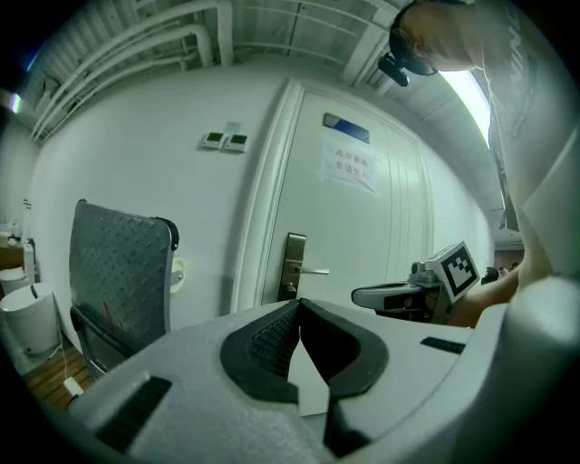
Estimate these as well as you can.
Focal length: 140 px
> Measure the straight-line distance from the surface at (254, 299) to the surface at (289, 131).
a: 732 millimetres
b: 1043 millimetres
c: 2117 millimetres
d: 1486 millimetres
a
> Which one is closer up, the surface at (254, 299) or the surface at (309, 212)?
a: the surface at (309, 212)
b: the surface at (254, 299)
b
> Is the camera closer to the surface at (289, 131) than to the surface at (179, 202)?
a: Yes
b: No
b
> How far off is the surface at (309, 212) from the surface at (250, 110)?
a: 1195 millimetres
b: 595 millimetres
b
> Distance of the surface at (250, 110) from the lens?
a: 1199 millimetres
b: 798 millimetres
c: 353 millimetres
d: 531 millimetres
d
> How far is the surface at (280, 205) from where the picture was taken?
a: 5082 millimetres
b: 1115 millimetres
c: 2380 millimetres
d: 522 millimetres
d
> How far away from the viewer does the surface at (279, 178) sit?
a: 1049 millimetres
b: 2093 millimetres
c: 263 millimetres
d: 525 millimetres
d
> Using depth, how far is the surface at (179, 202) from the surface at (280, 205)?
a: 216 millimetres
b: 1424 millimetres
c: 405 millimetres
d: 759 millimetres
c
